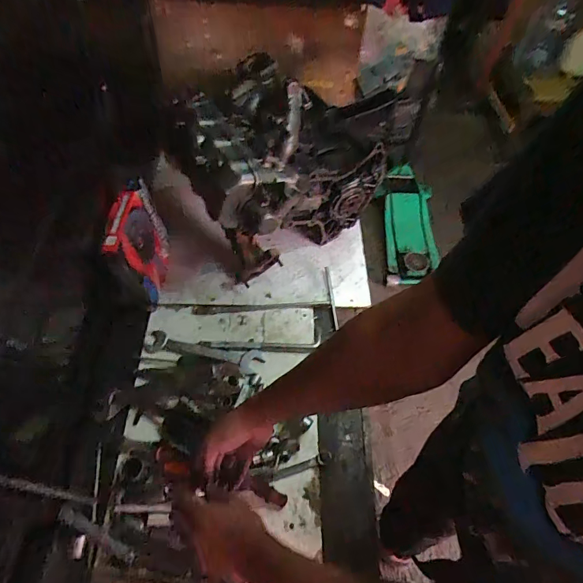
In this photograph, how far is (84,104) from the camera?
29.35 inches

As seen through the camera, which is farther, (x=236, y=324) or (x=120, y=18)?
(x=236, y=324)

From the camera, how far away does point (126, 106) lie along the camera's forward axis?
30.25 inches

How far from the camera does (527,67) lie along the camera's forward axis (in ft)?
6.66

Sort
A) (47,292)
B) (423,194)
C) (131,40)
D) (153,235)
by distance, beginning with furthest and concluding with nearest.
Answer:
(423,194), (153,235), (47,292), (131,40)

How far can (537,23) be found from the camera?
1928 millimetres

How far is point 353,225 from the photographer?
3.357 feet

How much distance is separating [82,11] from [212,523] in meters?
0.62

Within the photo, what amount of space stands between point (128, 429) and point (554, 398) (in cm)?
70.0

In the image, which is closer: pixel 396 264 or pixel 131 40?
pixel 131 40

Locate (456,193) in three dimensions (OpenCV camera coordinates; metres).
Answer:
(0.874, -0.522, 2.159)

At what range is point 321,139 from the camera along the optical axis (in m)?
0.91

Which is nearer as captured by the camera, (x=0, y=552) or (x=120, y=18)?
(x=120, y=18)

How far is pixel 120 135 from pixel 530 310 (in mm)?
858

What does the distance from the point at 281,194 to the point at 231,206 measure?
0.10m

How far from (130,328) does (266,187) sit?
1.349 feet

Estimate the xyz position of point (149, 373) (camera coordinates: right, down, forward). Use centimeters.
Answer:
(-27.8, 16.1, 79.9)

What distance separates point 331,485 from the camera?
2.378 ft

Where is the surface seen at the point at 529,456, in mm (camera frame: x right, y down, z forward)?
(160, 111, 273)

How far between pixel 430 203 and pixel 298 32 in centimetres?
121.7

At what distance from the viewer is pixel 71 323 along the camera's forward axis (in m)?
0.81

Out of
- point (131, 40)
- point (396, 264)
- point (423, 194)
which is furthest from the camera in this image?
point (423, 194)

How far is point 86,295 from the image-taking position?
0.80m
